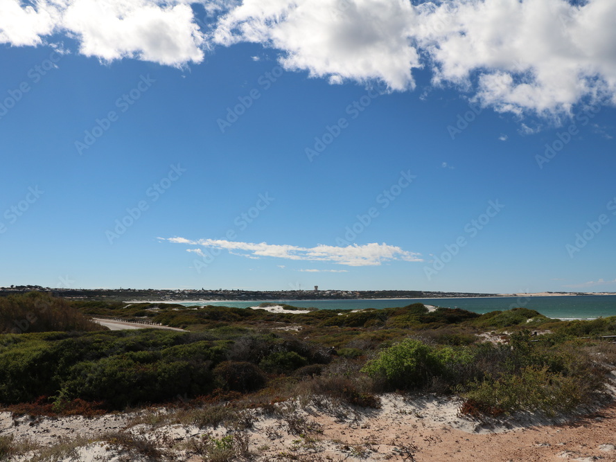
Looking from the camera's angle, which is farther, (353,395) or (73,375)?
(73,375)

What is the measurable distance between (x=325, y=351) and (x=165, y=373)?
8383mm

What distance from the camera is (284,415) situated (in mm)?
9250

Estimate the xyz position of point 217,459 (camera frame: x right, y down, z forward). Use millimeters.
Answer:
(-1649, 4156, 6766)

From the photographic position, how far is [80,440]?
25.4 feet

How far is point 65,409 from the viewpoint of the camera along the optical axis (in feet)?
38.4

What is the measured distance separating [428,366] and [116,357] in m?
11.8

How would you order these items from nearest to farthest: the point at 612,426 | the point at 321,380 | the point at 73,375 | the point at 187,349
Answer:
the point at 612,426, the point at 321,380, the point at 73,375, the point at 187,349

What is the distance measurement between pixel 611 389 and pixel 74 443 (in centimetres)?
1424

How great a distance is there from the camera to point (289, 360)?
1703cm

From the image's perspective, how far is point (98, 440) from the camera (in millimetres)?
7679

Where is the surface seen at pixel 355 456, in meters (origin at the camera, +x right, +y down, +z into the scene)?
(0.88, 4.29, 7.15)

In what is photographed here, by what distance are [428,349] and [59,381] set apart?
42.8 ft

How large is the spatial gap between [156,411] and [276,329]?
27056 mm

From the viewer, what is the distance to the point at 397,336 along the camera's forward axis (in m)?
25.4

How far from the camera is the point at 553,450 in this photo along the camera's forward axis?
7.26 meters

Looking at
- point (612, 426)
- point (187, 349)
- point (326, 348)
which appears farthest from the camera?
point (326, 348)

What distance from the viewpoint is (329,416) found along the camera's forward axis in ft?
30.8

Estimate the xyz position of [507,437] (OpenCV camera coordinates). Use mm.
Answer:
(4193, 4365, 8047)

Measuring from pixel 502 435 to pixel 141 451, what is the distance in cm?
742

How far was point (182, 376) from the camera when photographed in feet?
44.6

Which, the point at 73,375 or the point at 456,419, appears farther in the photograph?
the point at 73,375
